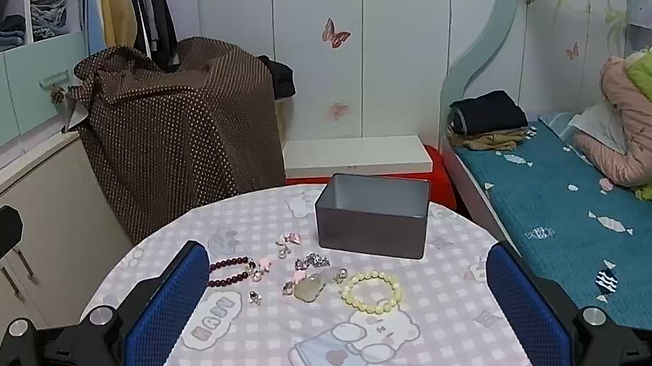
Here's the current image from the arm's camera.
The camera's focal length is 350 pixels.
Before I pick it up, is the grey box at pixel <374, 216> wider than 3.4in?
(1) Yes
(2) No
1
Which one is deeper in the image, the teal sheet at pixel <538, 185> or the grey box at pixel <374, 216>?
(1) the teal sheet
(2) the grey box
1
How far is it from the teal sheet at pixel <538, 185> over to the grey box at pixel <374, 216>?
(1) 22.1in
(2) 36.5in
2
